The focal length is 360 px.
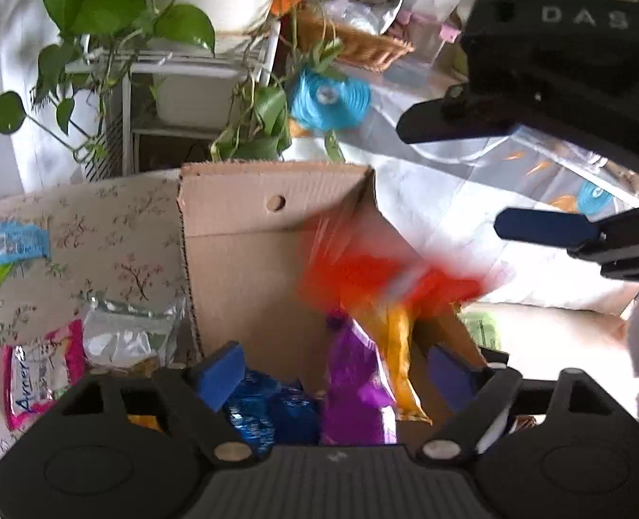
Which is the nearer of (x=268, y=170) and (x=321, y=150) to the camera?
(x=268, y=170)

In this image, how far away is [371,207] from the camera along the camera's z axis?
354 millimetres

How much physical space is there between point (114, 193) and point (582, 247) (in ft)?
1.438

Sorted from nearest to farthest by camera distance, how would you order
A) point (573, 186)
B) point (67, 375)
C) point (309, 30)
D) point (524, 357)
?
point (67, 375) → point (309, 30) → point (573, 186) → point (524, 357)

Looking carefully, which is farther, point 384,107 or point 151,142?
point 151,142

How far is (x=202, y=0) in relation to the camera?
0.268 metres

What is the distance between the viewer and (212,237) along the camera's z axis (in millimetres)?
326

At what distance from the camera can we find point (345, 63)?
458mm

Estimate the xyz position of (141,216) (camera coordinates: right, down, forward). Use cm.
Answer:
(-19.3, -4.6, 35.0)

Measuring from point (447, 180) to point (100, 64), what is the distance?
0.504 meters

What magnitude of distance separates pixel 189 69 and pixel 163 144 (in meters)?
0.517

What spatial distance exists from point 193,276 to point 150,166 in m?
0.607

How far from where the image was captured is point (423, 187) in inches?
21.14

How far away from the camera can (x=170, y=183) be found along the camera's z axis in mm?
403

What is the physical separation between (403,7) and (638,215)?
2.170 feet

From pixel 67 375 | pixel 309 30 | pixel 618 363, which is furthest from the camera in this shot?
pixel 618 363

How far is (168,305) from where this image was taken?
28.0 cm

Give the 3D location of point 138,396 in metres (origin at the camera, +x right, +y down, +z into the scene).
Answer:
(-0.049, 0.036, 0.081)

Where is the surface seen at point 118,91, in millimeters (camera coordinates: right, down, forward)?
(-357, -295, 502)

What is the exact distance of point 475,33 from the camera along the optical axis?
0.060m

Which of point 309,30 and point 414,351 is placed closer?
point 414,351

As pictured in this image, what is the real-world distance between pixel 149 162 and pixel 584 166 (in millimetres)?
944

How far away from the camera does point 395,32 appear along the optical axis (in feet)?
1.652
